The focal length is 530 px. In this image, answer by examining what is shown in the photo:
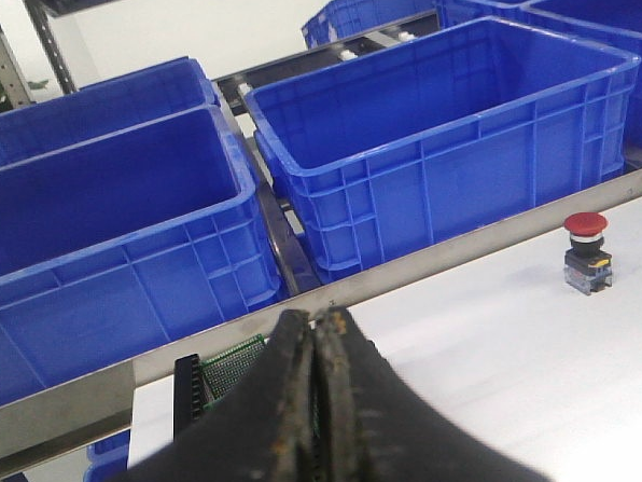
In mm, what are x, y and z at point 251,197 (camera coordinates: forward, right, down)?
(543, -72, -45)

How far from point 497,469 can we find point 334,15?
6.375ft

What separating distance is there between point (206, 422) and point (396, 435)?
0.086 ft

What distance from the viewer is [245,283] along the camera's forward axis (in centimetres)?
59.4

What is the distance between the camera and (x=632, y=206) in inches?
26.44

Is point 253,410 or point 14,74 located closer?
point 253,410

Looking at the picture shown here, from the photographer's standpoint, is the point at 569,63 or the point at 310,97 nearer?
the point at 569,63

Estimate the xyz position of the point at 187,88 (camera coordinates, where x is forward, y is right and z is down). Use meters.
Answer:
(1.037, -0.264, -0.301)

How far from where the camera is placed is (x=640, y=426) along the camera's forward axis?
0.406 meters

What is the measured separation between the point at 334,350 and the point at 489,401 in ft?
1.327

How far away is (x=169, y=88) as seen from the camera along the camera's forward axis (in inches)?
40.64

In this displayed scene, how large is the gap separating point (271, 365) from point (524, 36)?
822 mm

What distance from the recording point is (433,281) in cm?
63.6

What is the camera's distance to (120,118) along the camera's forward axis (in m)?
1.039

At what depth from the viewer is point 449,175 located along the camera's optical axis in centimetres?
60.5

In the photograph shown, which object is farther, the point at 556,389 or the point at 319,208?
the point at 319,208

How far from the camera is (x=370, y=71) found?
0.829 m

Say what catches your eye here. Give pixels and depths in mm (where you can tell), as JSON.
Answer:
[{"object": "green board", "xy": [235, 367]}, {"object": "rack", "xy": [185, 387], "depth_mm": 431}]
